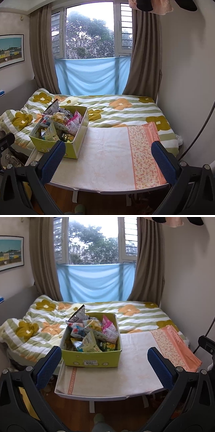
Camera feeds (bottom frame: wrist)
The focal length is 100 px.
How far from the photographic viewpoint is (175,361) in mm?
447

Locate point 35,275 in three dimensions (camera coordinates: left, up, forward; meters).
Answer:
(1.248, 0.822, 1.269)

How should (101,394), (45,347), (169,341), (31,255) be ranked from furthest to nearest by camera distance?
(31,255) → (45,347) → (169,341) → (101,394)

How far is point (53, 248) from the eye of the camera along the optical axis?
1173 mm

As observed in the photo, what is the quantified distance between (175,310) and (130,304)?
707 millimetres

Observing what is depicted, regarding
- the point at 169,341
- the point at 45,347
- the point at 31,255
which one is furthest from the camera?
the point at 31,255

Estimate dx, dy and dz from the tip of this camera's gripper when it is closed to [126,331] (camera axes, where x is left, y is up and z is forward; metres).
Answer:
(-0.193, -0.046, 0.889)

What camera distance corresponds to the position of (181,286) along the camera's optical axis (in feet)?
3.290

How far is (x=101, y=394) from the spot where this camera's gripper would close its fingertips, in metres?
0.349

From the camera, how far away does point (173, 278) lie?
115.5cm

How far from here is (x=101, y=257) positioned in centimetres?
147.1

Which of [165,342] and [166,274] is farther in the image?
[166,274]

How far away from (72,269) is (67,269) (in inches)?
3.60

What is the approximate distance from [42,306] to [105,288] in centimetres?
105.0

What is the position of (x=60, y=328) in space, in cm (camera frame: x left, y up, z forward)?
(54.3, -5.0, 109.1)

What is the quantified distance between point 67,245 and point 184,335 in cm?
227.8

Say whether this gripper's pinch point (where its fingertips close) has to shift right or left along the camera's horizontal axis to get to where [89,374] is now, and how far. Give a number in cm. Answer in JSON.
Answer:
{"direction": "left", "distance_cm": 8.1}

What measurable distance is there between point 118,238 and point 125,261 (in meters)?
0.452

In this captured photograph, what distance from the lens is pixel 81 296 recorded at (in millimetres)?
1688

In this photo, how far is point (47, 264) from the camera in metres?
1.245

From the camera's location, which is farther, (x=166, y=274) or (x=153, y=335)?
(x=166, y=274)

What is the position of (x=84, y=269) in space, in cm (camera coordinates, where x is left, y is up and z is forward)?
(38.5, 91.4, 148.6)

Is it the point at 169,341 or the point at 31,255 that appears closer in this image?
the point at 169,341

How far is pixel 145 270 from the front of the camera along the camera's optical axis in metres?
1.426

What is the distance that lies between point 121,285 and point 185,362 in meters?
1.533

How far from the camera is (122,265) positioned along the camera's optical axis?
1493 mm

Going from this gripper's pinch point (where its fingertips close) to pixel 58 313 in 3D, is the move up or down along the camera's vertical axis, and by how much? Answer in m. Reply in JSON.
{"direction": "up", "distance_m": 0.174}
